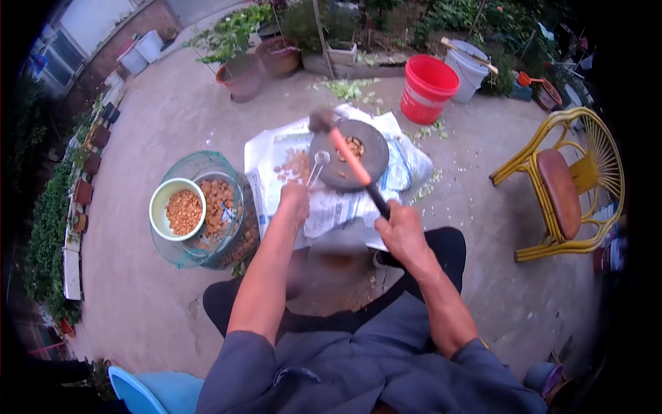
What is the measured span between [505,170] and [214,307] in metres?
1.635

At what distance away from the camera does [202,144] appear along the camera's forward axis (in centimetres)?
131.2

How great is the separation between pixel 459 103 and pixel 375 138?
1.286m

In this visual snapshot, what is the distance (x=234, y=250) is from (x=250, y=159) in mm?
324

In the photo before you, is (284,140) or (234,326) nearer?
(234,326)

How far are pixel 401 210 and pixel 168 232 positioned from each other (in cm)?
78.7

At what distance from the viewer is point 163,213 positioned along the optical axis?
26.65 inches

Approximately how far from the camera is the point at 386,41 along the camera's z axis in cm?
128.3

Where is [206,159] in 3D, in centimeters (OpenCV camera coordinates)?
(-41.0, -16.9, 68.6)

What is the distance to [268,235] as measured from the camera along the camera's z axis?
15.11 inches

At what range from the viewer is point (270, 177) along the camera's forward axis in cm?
60.7

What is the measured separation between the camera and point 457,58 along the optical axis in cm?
91.3

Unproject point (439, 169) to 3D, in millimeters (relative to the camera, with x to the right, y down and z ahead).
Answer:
(692, -212, 1074)

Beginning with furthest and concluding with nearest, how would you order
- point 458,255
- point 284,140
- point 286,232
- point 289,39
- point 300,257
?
point 289,39 > point 300,257 > point 284,140 > point 458,255 > point 286,232

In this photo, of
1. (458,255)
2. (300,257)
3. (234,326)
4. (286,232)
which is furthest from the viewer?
(300,257)

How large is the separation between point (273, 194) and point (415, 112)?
3.247 ft

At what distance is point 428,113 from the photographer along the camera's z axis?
104.6 centimetres

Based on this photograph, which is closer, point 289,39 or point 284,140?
point 284,140

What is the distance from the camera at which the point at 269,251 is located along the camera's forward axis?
366 millimetres

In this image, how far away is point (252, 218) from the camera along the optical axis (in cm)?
73.7

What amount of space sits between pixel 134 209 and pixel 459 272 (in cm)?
198.8

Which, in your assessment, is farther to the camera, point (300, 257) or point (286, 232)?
point (300, 257)

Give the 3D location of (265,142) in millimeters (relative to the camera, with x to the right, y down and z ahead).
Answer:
(-174, -207, 657)
